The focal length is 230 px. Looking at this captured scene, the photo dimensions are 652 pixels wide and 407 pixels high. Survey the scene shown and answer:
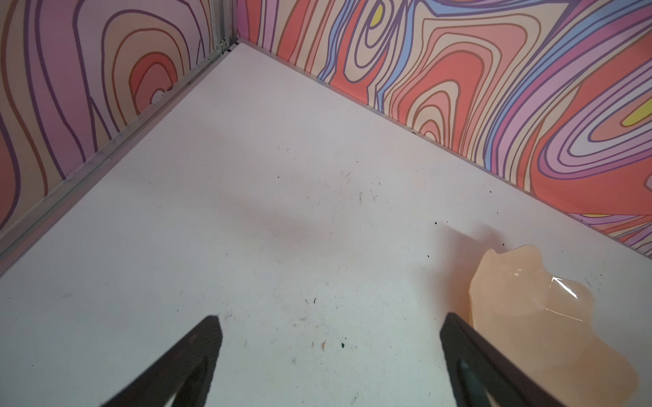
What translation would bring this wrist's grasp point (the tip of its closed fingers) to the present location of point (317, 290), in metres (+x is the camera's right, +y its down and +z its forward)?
(-0.012, 0.054, 0.188)

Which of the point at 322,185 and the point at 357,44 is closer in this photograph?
the point at 322,185

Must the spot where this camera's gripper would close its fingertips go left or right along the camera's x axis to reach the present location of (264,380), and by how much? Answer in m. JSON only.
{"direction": "left", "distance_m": 0.062}

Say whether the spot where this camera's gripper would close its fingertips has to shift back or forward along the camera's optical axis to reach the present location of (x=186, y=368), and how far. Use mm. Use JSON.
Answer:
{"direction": "back", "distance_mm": 21}

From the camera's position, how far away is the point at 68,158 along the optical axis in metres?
0.286

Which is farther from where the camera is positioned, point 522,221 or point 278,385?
point 522,221

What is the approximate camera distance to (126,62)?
0.308 m

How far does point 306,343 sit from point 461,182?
408 mm

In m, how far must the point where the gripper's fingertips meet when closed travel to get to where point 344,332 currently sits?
0.202

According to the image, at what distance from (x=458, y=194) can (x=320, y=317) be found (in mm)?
346

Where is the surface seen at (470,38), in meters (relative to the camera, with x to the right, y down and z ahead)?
(0.240, -0.252, 0.382)

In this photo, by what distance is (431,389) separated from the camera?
0.894ft

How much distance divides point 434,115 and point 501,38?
0.501 feet

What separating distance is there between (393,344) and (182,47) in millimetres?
540

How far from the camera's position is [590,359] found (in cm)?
31.6

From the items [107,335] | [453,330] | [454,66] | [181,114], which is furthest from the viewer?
[454,66]

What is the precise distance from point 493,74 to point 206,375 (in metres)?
0.546

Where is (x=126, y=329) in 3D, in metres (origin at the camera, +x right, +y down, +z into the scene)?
(-0.188, 0.113, 0.212)

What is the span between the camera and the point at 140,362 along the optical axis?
0.206 metres

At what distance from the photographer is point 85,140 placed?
297mm

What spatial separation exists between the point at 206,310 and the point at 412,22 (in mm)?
497

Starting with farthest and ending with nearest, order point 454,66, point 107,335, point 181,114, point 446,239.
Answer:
point 454,66 → point 446,239 → point 181,114 → point 107,335

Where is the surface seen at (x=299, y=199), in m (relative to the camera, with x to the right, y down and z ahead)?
(-0.041, 0.000, 0.331)

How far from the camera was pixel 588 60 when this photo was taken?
0.363m

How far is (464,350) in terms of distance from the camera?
0.260ft

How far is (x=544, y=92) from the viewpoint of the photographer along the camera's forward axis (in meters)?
0.409
